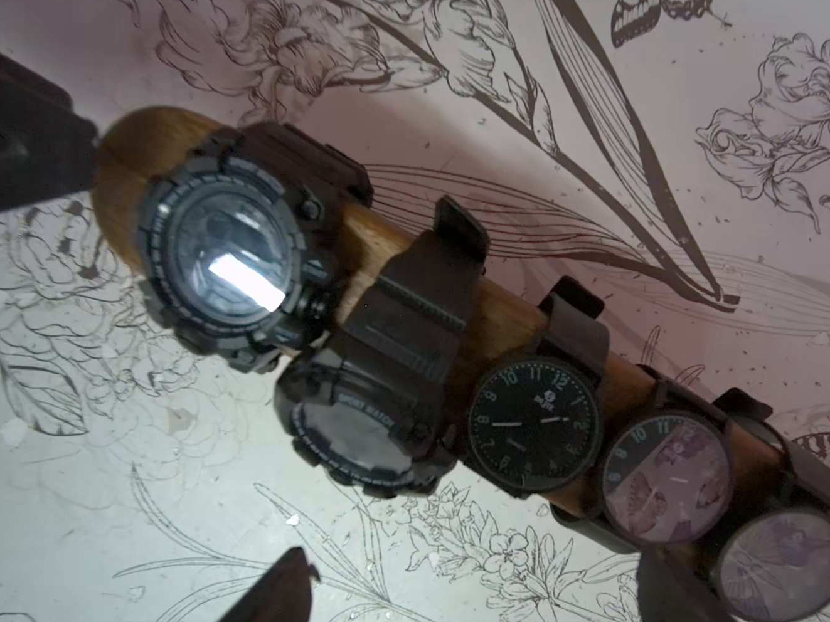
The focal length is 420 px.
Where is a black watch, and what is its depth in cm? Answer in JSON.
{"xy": [241, 215], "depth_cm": 10.6}
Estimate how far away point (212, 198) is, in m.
0.105
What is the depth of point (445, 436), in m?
0.117
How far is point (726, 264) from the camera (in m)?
0.226
